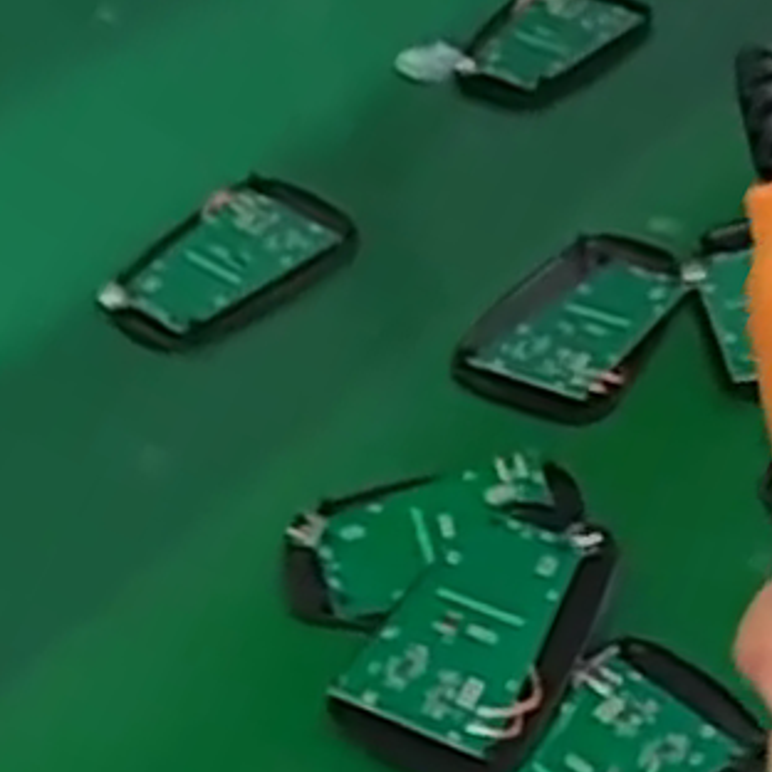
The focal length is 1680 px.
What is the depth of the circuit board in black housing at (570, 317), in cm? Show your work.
Endpoints: (636, 238), (520, 409)
Actual span ≈ 7.6 cm
Span in the image = sqrt((636 - 520)^2 + (409 - 238)^2) = 207 px
Depth = focal length * actual span / span in the image = 1680 * 7.6 / 207 = 61.7 cm
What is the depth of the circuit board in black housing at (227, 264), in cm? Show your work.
Endpoints: (129, 335), (321, 197)
Actual span ≈ 9.2 cm
Span in the image = sqrt((321 - 129)^2 + (335 - 197)^2) = 236 px
Depth = focal length * actual span / span in the image = 1680 * 9.2 / 236 = 65.5 cm
